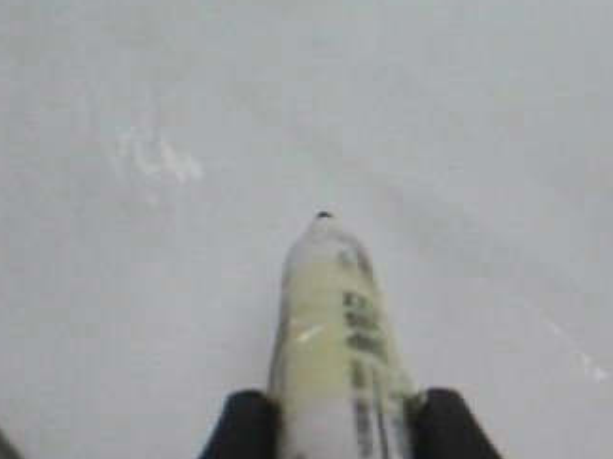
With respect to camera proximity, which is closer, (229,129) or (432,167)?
(432,167)

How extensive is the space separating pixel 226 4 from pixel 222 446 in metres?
0.180

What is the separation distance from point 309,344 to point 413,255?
11.7 centimetres

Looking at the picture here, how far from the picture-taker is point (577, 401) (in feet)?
0.667

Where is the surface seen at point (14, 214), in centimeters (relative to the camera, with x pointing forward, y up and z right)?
(27.6, 0.5, -8.5)

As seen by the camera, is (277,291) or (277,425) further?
(277,291)

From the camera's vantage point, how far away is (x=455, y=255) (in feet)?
0.721

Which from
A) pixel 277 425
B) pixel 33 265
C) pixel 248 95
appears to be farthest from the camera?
pixel 33 265

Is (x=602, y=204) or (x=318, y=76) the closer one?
(x=602, y=204)

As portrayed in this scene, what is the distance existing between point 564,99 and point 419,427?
0.133m

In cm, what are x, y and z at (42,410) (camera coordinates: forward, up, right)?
(26.0, -5.0, -7.2)

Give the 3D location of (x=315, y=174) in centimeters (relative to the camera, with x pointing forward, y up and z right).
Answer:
(23.8, 1.4, 0.2)

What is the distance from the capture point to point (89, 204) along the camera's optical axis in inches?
10.45

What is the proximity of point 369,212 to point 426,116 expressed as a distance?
0.091ft

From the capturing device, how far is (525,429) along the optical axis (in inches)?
8.16

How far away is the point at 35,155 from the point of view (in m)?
0.276

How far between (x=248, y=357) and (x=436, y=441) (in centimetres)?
14.4

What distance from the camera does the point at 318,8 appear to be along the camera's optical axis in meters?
0.245

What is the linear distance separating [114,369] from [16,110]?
3.40 inches

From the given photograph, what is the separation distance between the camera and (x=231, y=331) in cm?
24.1

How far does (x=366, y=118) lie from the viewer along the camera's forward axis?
23.5 cm

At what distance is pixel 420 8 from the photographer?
23.2 cm

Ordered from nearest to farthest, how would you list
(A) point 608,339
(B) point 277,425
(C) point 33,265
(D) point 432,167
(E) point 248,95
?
(B) point 277,425 → (A) point 608,339 → (D) point 432,167 → (E) point 248,95 → (C) point 33,265
